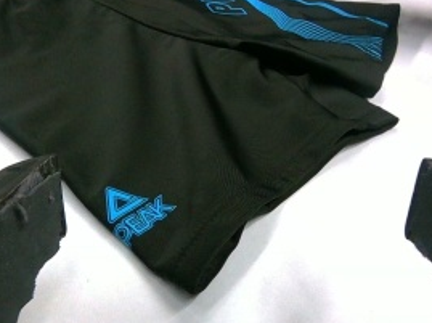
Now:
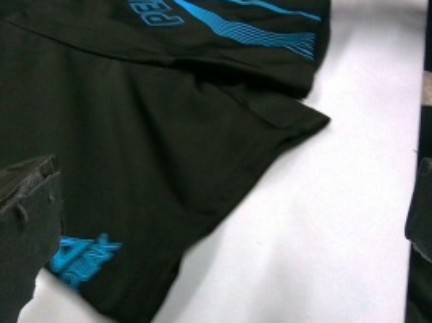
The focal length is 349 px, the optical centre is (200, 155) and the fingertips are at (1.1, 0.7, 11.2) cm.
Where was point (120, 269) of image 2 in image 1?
[177, 229]
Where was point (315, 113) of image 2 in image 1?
[382, 111]
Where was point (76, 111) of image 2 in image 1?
[138, 79]
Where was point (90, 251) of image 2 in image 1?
[145, 208]
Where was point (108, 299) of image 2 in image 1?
[161, 257]
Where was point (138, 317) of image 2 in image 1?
[193, 279]
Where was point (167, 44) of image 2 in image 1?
[231, 31]
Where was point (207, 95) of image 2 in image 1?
[271, 80]
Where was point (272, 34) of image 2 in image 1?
[337, 34]
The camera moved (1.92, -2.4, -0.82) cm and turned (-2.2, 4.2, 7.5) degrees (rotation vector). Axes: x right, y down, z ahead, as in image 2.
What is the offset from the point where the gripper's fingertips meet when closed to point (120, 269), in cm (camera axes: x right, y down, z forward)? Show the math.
Same point in image 1: (177, 229)
Lens distortion: small
Corrected for the turn = (177, 229) rotated by (2.2, -4.2, -7.5) degrees = (160, 220)
Shift in y = 220 - 269 = -49 px
Pixels from centre = 220 - 155 = 65 px
Depth = (focal length * move down - pixels from centre * move ahead) / shift = (349 * (-2.4) - 65 * (-0.82)) / (-49) = (-837.6 - (-53.3)) / (-49) = -784.3 / (-49) = 16.0 cm
Right of the camera = (x - centre x) * depth / focal length = (120 - 200) * 16.0 / 349 = -3.7 cm
Down from the camera = (y - centre y) * depth / focal length = (269 - 155) * 16.0 / 349 = 5.2 cm
Offset = (right, down, depth) - fingertips = (-3.7, 5.2, 16.0) - (1.1, 0.7, 11.2) = (-4.8, 4.5, 4.8) cm
Would closing now pinch that exact spot? no
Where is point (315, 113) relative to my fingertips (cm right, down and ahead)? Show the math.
Same point in image 1: (382, 111)
Lens distortion: small
Corrected for the turn = (382, 111) rotated by (2.2, -4.2, -7.5) degrees = (344, 78)
Shift in y = 78 - 113 = -35 px
Pixels from centre = 78 - 155 = -77 px
Depth = (focal length * move down - pixels from centre * move ahead) / shift = (349 * (-2.4) - (-77) * (-0.82)) / (-35) = (-837.6 - 63.14) / (-35) = -900.74 / (-35) = 25.7 cm
Right of the camera = (x - centre x) * depth / focal length = (315 - 200) * 25.7 / 349 = 8.5 cm
Down from the camera = (y - centre y) * depth / focal length = (113 - 155) * 25.7 / 349 = -3.1 cm
Offset = (right, down, depth) - fingertips = (8.5, -3.1, 25.7) - (1.1, 0.7, 11.2) = (7.4, -3.8, 14.5) cm
Would closing now pinch that exact spot? no
